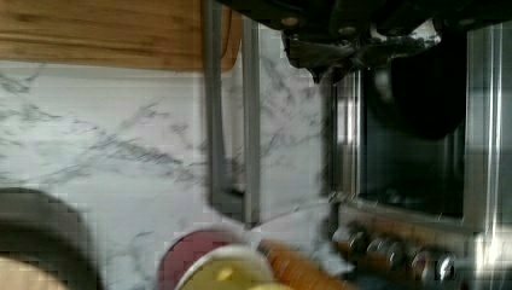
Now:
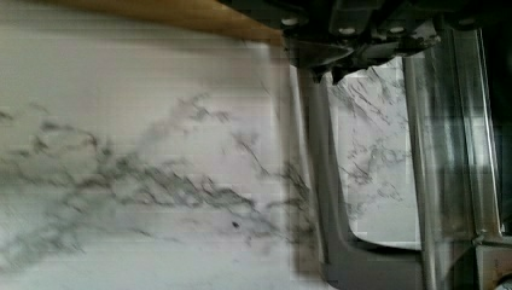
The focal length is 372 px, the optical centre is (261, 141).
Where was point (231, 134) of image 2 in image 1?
[169, 125]
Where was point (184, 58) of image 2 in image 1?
[143, 86]
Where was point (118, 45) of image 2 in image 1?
[109, 82]
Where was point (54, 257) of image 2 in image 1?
[78, 177]
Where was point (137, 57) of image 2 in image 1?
[118, 88]
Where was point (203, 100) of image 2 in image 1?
[154, 107]
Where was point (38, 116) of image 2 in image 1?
[72, 117]
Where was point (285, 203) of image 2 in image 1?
[202, 164]
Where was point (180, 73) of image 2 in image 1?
[141, 94]
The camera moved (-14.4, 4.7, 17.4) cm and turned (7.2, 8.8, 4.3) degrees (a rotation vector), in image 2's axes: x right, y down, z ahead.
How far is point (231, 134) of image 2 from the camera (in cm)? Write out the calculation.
In image 1: (169, 125)
Lens distortion: small
Corrected for the turn = (169, 125) rotated by (-7.2, -8.8, -4.3) degrees = (106, 182)
Disparity in x = 106 - 231 = -125 px
Pixels from centre = 106 - 261 = -155 px
Depth = (focal length · move right - pixels from centre · move ahead) / disparity = (372 · (-14.4) - (-155) · 17.4) / (-125) = (-5356.8 - (-2697)) / (-125) = -2659.8 / (-125) = 21.3 cm
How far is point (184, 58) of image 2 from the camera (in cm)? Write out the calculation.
In image 1: (143, 86)
Lens distortion: small
Corrected for the turn = (143, 86) rotated by (-7.2, -8.8, -4.3) degrees = (76, 143)
Disparity in x = 76 - 184 = -108 px
Pixels from centre = 76 - 261 = -185 px
Depth = (focal length · move right - pixels from centre · move ahead) / disparity = (372 · (-14.4) - (-185) · 17.4) / (-108) = (-5356.8 - (-3219)) / (-108) = -2137.8 / (-108) = 19.8 cm
